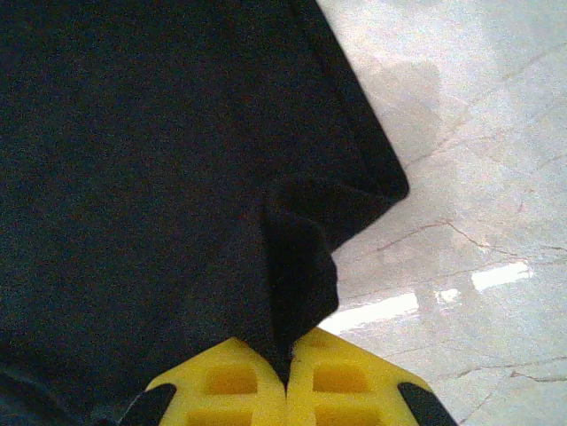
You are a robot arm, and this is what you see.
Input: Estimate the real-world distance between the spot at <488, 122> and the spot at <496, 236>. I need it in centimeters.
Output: 4.1 cm.
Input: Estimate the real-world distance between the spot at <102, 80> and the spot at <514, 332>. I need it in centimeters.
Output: 20.1 cm.
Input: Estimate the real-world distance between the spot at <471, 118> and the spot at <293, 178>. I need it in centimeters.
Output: 6.5 cm.
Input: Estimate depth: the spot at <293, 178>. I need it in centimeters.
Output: 13.2 cm.
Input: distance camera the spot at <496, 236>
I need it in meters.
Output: 0.127 m.
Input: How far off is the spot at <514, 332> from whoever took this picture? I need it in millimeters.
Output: 135 mm.
